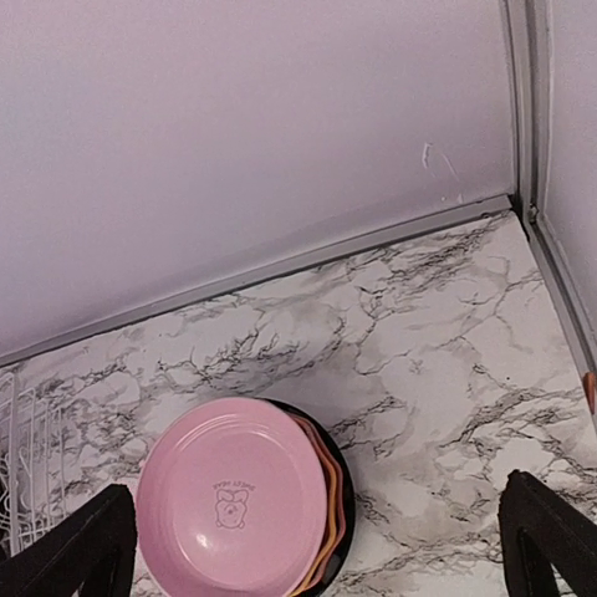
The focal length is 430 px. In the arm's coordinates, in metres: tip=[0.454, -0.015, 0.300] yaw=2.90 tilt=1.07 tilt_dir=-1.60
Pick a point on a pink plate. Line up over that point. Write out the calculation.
Pink plate: at (230, 498)
Spot straight below the gripper: (433, 524)
Offset right in the image ≈ -0.171 m
Offset up in the image ≈ 0.028 m
Image right, in the arm's axes = (cos(yaw), sin(yaw)) = (cos(2.90), sin(2.90)) = (-0.971, 0.239)
Image up, in the arm's axes = (-sin(yaw), cos(yaw)) = (-0.239, -0.971)
Move = offset right × image right + offset up × image up = -0.171 × (-0.971, 0.239) + 0.028 × (-0.239, -0.971) = (0.159, -0.068) m
Target = tip + move = (0.454, -0.015) + (0.159, -0.068) = (0.613, -0.083) m
Distance to move = √(0.159² + (-0.068)²) = 0.173 m
Lined up to begin with (within 0.02 m)? 0.173 ≥ 0.02, so no
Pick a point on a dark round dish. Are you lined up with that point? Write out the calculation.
Dark round dish: at (350, 509)
Spot straight below the gripper: (433, 524)
Offset right in the image ≈ -0.065 m
Offset up in the image ≈ 0.018 m
Image right, in the arm's axes = (cos(yaw), sin(yaw)) = (cos(2.90), sin(2.90)) = (-0.971, 0.239)
Image up, in the arm's axes = (-sin(yaw), cos(yaw)) = (-0.239, -0.971)
Move = offset right × image right + offset up × image up = -0.065 × (-0.971, 0.239) + 0.018 × (-0.239, -0.971) = (0.059, -0.033) m
Target = tip + move = (0.454, -0.015) + (0.059, -0.033) = (0.513, -0.048) m
Distance to move = √(0.059² + (-0.033)²) = 0.068 m
Lined up (within 0.02 m)? 0.068 ≥ 0.02, so no
